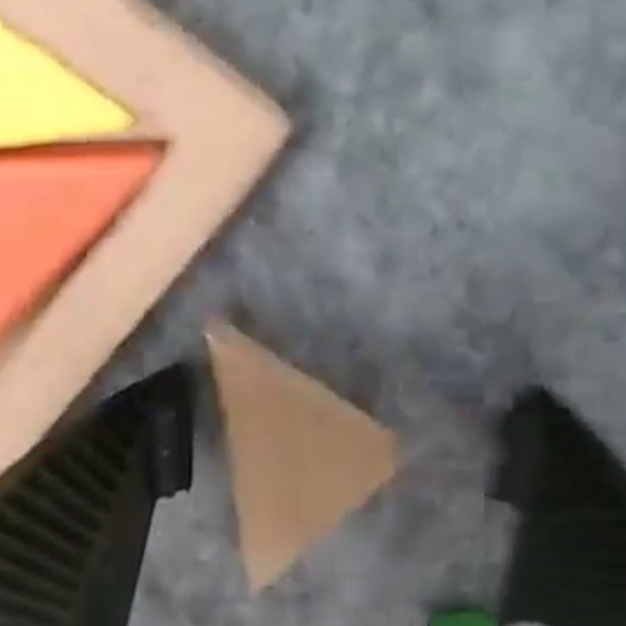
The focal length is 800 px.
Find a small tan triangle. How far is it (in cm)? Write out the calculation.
Location: (309, 456)
Opposite edges: (230, 459), (389, 432)
Apparent size = √((389 - 230)² + (459 - 432)²) = 161 px
True size ≈ 2.3 cm
Depth = focal length · true size / apparent size = 800 · 2.3 / 161 = 11.4 cm
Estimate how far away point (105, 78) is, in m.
0.089
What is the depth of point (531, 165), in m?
0.104
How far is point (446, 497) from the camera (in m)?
0.128
